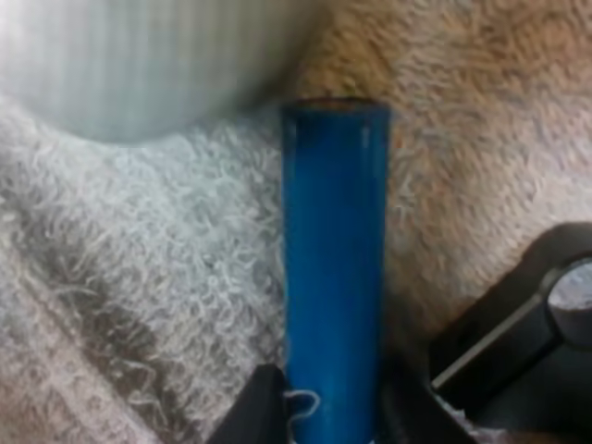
1. Tell me the distance from the viewpoint to the spot at (472, 105). Use cm.
9.7
2. Tell me the distance from the viewpoint to the spot at (260, 215). Use cm.
11.1
3. Tell me the distance from the viewpoint to the spot at (33, 347). Use cm.
13.1
4. Tell me the distance from the viewpoint to the spot at (96, 203). Use cm.
11.6
5. Tell me the distance from the viewpoint to the spot at (462, 158). Use cm.
10.0
6. Tell me the distance from the viewpoint to the spot at (504, 339). Use cm.
9.6
7. Along the viewing direction, how far away is the spot at (185, 361), in cm?
12.5
8. What's the spatial distance between the spot at (260, 215) and the spot at (33, 347), in cm?
6.5
